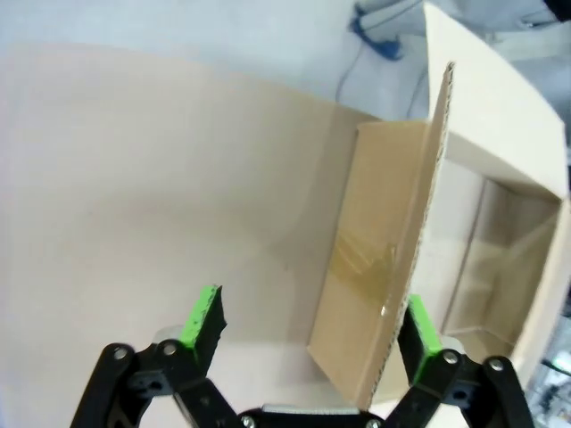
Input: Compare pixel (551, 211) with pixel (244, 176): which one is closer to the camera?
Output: pixel (244, 176)
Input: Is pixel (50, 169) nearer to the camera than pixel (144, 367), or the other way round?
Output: pixel (144, 367)
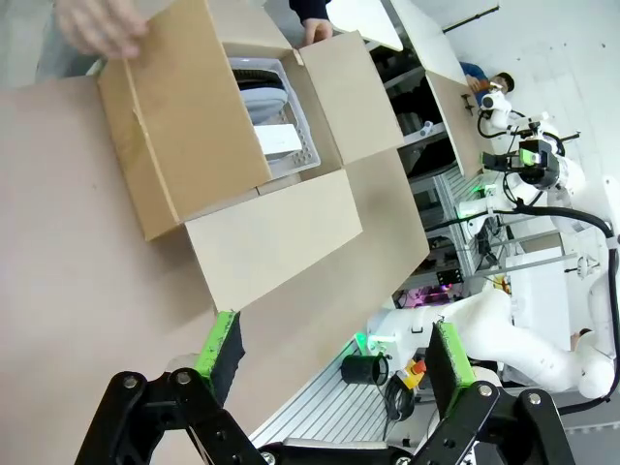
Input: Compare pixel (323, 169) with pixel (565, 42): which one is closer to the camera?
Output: pixel (323, 169)
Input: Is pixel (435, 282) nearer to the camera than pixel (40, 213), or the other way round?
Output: pixel (40, 213)
